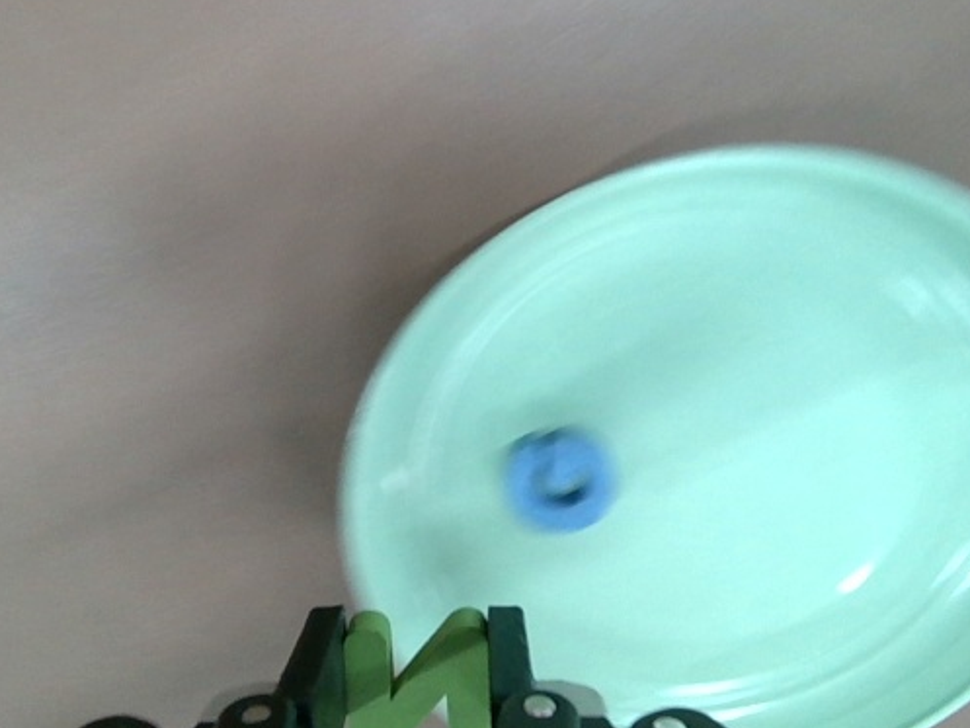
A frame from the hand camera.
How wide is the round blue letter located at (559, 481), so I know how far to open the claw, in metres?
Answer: Looks like 0.030 metres.
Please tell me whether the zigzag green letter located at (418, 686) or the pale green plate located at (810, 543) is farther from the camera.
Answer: That's the pale green plate.
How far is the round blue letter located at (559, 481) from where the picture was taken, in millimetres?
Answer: Maybe 217 millimetres.
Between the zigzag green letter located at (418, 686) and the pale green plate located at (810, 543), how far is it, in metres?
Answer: About 0.139 metres.
